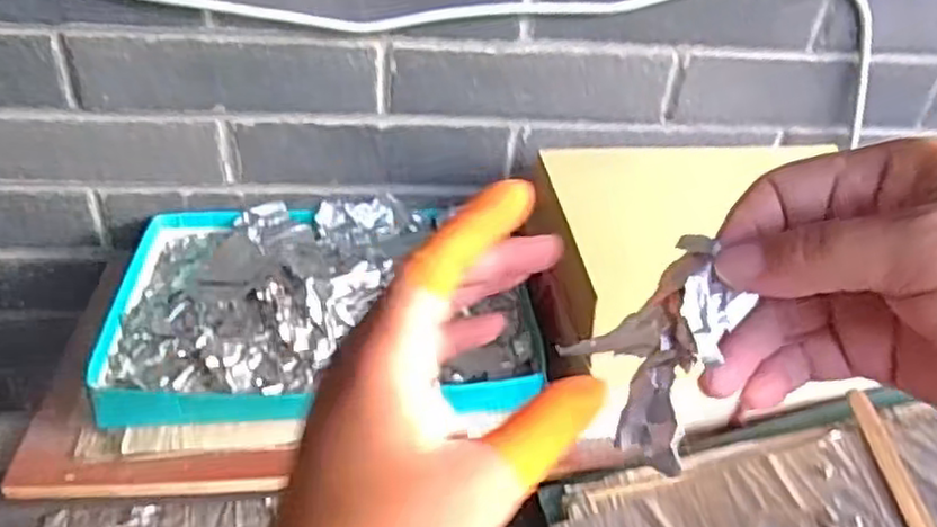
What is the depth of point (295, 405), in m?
0.581
